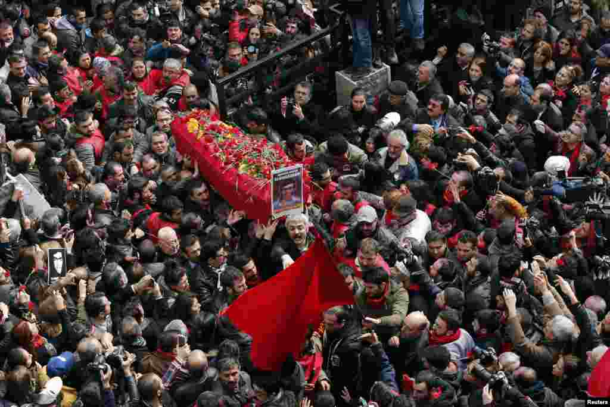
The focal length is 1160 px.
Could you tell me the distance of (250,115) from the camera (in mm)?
12812

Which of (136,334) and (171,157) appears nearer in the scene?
(136,334)

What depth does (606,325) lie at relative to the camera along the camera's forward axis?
9.41 meters

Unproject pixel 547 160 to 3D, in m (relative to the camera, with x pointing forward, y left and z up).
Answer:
(11.88, -2.49, 0.44)

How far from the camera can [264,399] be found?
30.6 ft

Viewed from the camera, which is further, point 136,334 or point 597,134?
point 597,134

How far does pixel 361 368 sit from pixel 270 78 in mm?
5396

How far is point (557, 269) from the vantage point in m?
10.3

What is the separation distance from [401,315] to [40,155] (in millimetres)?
4651

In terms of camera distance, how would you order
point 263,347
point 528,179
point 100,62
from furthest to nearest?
point 100,62
point 528,179
point 263,347

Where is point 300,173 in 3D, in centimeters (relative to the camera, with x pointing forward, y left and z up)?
(1104, 4, 29)

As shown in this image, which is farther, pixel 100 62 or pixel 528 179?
pixel 100 62

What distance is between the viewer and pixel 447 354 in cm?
927

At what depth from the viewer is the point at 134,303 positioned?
1021cm

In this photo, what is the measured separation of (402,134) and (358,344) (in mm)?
3207

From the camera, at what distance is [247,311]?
9117mm

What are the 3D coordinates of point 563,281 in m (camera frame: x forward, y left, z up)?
(9.98, -2.23, -0.67)

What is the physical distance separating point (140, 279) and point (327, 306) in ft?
6.70

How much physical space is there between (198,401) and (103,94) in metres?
5.85

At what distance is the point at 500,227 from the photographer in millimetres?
10680

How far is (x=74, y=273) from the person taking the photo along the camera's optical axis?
10.5 metres

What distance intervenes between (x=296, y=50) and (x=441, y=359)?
19.2 feet

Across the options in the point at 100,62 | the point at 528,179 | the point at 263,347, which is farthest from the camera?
the point at 100,62
